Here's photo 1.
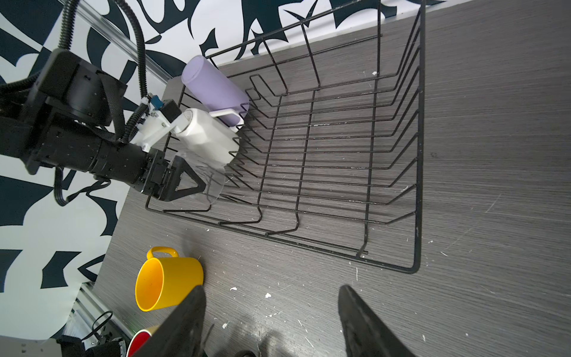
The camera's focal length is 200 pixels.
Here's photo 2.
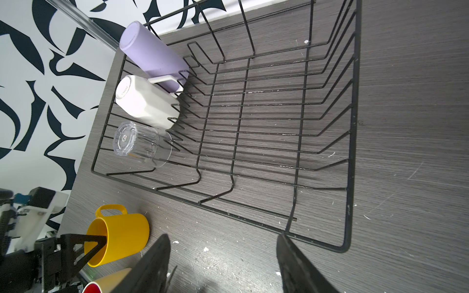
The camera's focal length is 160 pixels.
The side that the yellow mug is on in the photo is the left.
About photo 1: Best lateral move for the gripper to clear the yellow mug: right.
